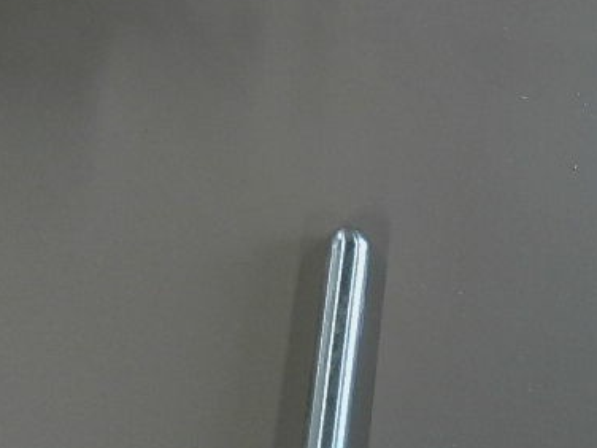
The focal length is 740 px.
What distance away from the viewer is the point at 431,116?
16.25 inches

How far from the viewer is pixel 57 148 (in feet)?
1.367

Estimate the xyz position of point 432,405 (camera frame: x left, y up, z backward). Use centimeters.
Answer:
(-7.4, -10.1, -40.7)

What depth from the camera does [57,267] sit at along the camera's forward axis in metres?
0.414

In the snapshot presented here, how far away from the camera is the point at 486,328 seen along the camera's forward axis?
0.408 m

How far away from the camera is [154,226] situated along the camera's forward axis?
414 millimetres

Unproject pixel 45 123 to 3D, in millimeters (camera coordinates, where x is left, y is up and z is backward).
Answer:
(137, 55, -417)

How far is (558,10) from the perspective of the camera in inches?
16.26

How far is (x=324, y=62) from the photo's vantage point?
415 mm

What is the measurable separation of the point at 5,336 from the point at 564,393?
0.306 metres

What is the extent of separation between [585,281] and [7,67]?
34.2 cm

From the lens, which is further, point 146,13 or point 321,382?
point 146,13

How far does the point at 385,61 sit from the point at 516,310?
160 mm

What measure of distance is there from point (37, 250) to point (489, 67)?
27.0cm

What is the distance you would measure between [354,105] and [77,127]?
0.501 ft

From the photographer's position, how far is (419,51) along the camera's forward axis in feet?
1.359

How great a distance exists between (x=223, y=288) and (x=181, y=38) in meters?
0.140

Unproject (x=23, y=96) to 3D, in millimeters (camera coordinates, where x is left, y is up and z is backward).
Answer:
(149, 70, -418)

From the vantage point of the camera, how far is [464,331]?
408 mm
